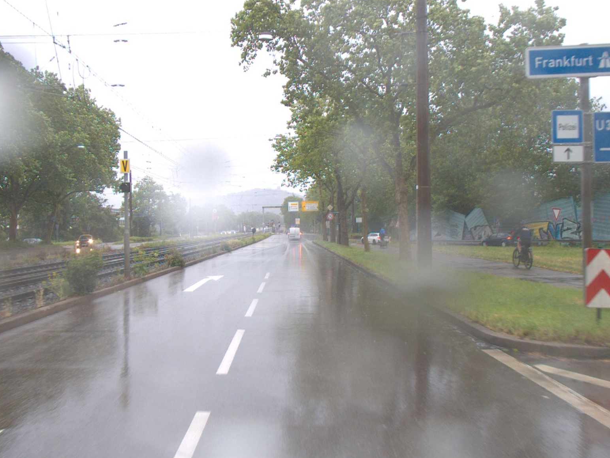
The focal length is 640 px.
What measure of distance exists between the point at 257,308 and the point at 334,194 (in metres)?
50.7

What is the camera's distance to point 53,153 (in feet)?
198

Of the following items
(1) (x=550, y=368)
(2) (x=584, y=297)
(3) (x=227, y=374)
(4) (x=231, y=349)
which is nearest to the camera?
(3) (x=227, y=374)

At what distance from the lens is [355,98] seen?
88.4ft

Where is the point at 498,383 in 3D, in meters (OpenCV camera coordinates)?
(2.65, 2.02, 8.83)

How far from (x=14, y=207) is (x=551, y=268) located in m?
66.8

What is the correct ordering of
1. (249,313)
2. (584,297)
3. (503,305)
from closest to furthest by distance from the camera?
1. (584,297)
2. (503,305)
3. (249,313)

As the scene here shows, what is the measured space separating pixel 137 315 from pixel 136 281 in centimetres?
132

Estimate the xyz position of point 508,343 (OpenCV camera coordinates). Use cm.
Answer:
(275, 147, 871)

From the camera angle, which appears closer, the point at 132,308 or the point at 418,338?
the point at 418,338

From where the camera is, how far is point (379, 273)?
20973 millimetres

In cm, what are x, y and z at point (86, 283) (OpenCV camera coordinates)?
(-461, 109, 1335)

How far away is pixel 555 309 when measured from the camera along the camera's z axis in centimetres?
980

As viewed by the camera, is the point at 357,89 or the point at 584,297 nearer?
the point at 584,297

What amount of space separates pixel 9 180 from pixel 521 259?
61872 mm

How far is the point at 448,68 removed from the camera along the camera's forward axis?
1228cm

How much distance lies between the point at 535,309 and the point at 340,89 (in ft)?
60.1

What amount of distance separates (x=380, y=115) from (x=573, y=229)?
19551 millimetres

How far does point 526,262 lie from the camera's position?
29.1 feet

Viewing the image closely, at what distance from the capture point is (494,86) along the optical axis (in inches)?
483

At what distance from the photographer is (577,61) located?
36.2 feet

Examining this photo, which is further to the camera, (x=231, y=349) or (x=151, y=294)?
(x=151, y=294)

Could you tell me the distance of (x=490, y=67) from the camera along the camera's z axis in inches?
481
